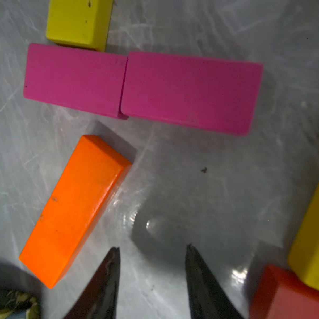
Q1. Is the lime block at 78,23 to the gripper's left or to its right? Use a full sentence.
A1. Relative to my fingers, the lime block at 78,23 is on my left.

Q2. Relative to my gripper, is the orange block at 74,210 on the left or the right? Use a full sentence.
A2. Measured against the claw, the orange block at 74,210 lies left.

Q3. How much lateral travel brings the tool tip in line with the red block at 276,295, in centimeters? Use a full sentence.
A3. For the fingers to line up with the red block at 276,295, the hand should shift 5.8 centimeters to the right.

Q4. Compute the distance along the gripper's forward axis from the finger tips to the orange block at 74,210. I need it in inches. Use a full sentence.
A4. Moving straight along its axis, the tool tip reaches the level of the orange block at 74,210 after 0.5 inches.

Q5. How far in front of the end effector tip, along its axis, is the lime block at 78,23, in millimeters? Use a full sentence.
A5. Along where the gripper points, the separation between its tips and the lime block at 78,23 is 48 millimeters.

